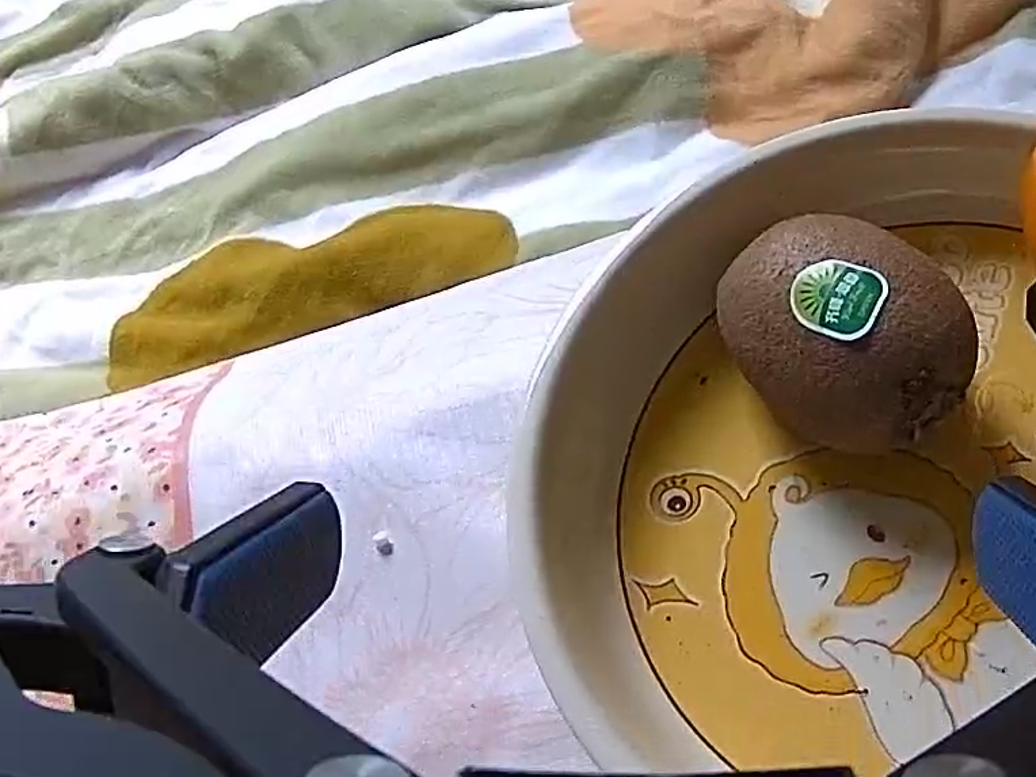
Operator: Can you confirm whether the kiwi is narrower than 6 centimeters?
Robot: yes
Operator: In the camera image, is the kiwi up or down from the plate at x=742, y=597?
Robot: up
